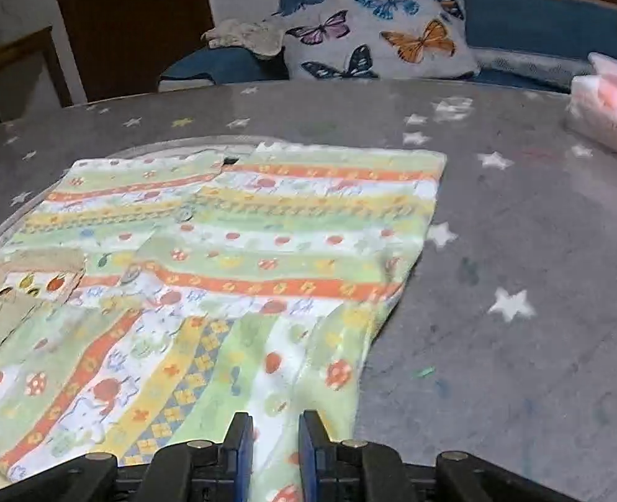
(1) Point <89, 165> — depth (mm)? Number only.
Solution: 401
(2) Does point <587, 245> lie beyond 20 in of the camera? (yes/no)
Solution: No
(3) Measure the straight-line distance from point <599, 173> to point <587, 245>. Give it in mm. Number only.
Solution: 116
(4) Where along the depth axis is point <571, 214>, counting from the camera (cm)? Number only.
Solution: 28
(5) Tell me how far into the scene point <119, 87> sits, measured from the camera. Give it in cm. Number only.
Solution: 231
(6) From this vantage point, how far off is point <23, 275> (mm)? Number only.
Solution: 281
